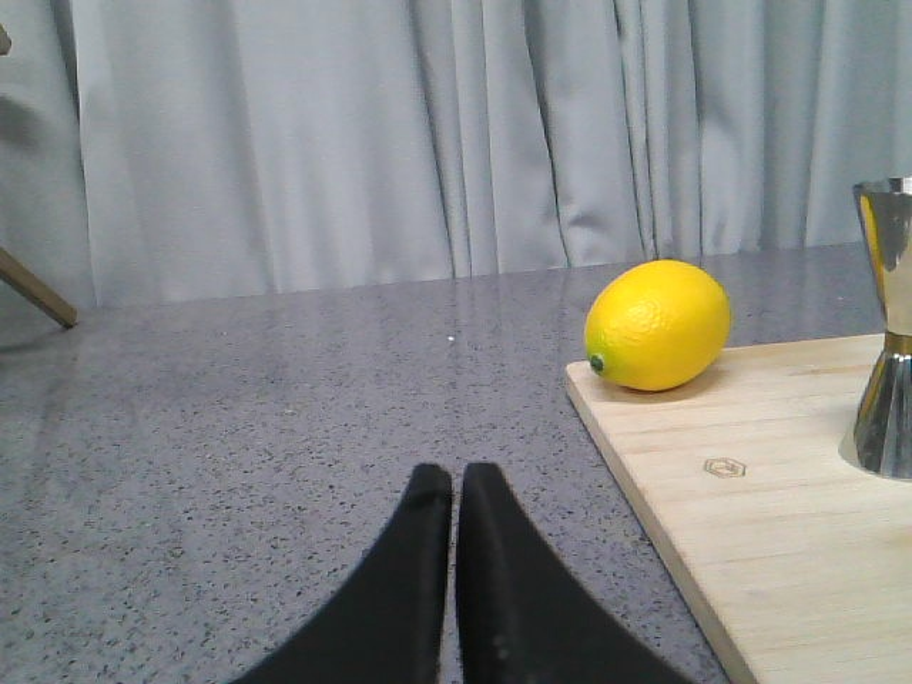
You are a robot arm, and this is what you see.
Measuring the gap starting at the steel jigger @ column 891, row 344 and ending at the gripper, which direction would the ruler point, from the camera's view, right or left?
Left.
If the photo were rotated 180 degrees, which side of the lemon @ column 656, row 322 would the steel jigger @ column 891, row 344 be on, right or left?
Left.
